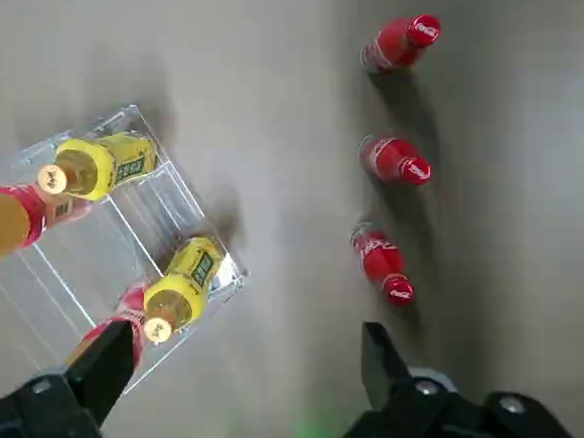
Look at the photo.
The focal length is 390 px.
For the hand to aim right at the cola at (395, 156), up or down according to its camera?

Up from the camera's view.

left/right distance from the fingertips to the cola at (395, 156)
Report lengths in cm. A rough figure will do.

From here, 14 cm right.

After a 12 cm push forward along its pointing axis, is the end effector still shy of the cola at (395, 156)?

yes

